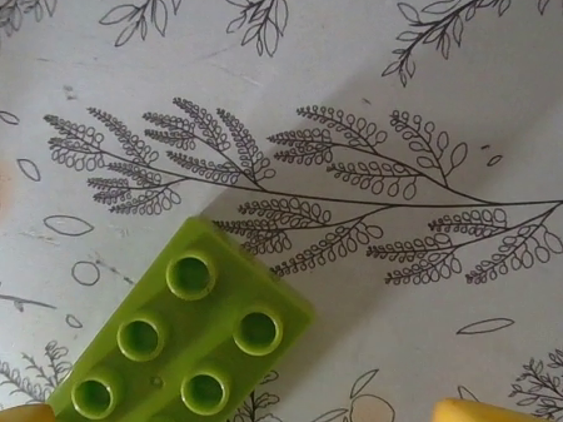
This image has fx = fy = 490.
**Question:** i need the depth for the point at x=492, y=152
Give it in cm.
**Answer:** ~9.9 cm

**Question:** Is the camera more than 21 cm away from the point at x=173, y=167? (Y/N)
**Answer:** N

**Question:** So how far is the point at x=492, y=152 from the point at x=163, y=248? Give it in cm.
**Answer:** ~6.9 cm

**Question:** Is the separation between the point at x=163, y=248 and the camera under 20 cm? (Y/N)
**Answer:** Y

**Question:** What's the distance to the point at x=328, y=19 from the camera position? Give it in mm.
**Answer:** ~99 mm

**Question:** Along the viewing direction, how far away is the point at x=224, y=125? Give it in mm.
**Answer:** ~101 mm

